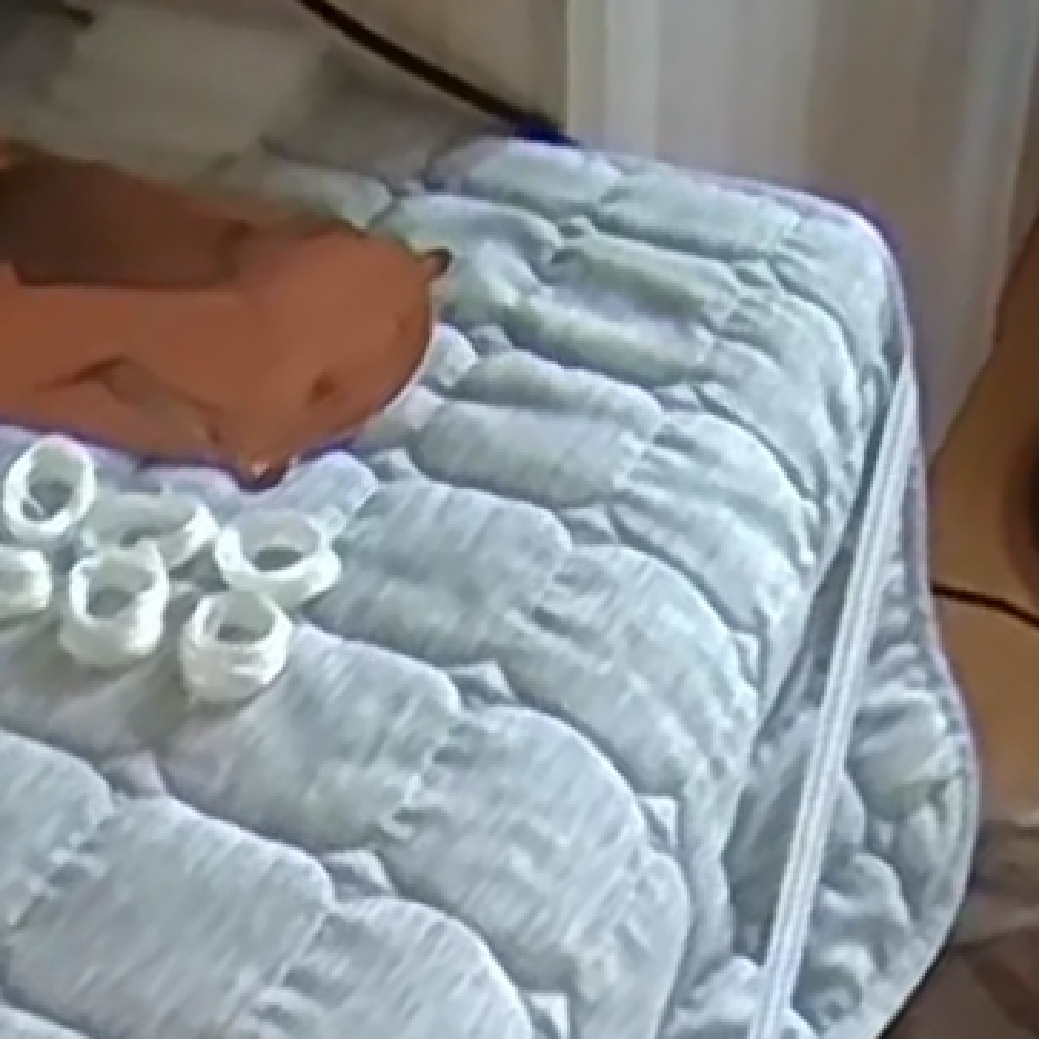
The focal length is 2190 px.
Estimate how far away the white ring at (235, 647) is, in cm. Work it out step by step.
Edges: (235, 588), (235, 705)
True size ≈ 3.0 cm
Size in pixels = 705 - 588 = 117 px
Distance from the camera = focal length · true size / size in pixels = 2190 · 3.0 / 117 = 56.2 cm
